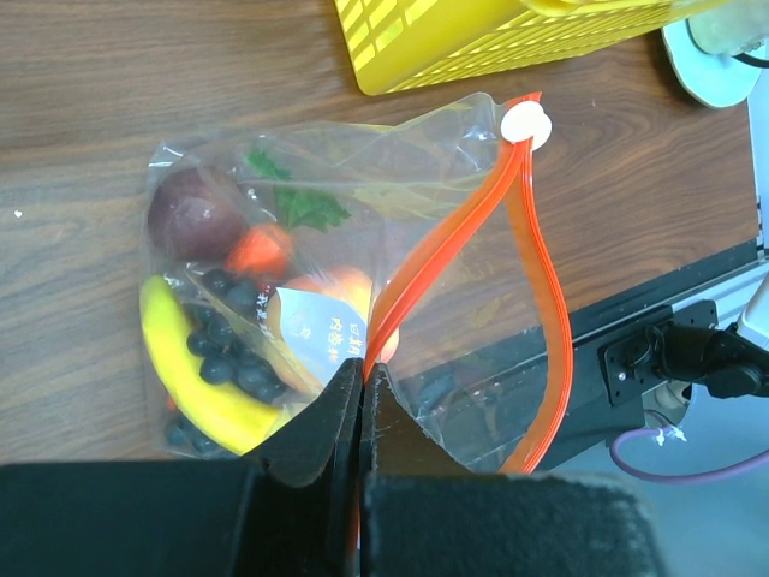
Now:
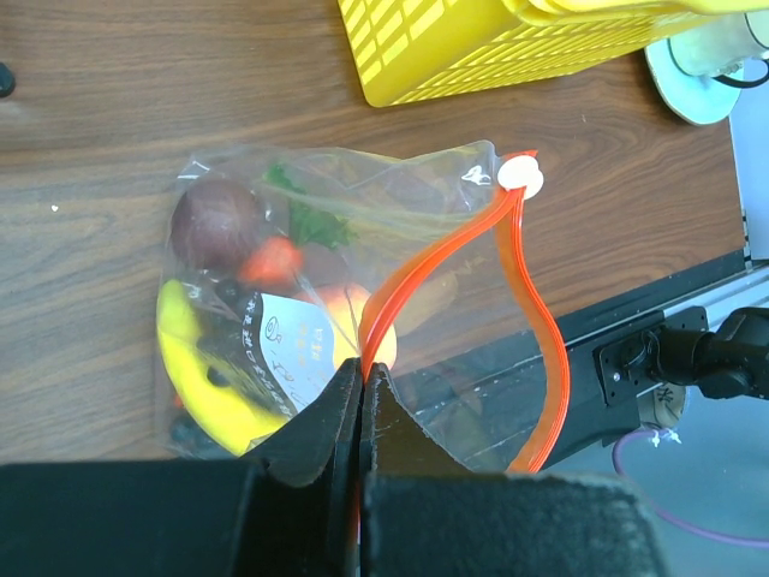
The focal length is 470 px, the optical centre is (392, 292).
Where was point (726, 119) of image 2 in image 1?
[744, 101]
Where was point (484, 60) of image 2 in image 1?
[489, 47]
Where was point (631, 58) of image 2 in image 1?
[646, 37]
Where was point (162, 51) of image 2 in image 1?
[132, 36]
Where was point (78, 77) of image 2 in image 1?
[38, 67]
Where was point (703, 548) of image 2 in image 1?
[705, 544]
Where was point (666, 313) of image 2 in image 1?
[674, 307]
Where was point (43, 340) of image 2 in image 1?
[12, 357]
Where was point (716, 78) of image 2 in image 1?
[736, 57]
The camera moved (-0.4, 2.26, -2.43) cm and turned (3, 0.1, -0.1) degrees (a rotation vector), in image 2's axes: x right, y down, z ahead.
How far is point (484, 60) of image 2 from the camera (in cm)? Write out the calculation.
Match in image 1: (489, 47)
Lens distortion: small
Corrected for the turn = (489, 47) rotated by (-3, -0.1, 0.1) degrees = (486, 78)
Disparity in y = 78 - 60 = 18 px
Pixels from centre = 78 - 292 = -214 px
Depth = (focal length × move down - pixels from centre × move ahead) / disparity = (470 × 2.26 - (-214) × (-2.43)) / 18 = (1062.2 - 520.02) / 18 = 542.18 / 18 = 30.1 cm
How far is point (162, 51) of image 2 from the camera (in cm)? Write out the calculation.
Match in image 1: (132, 36)
Lens distortion: small
Corrected for the turn = (132, 36) rotated by (-3, -0.1, 0.1) degrees = (138, 66)
Disparity in x = 138 - 162 = -24 px
Pixels from centre = 138 - 392 = -254 px
Depth = (focal length × move right - pixels from centre × move ahead) / disparity = (470 × (-0.4) - (-254) × (-2.43)) / (-24) = (-188 - 617.22) / (-24) = -805.22 / (-24) = 33.6 cm
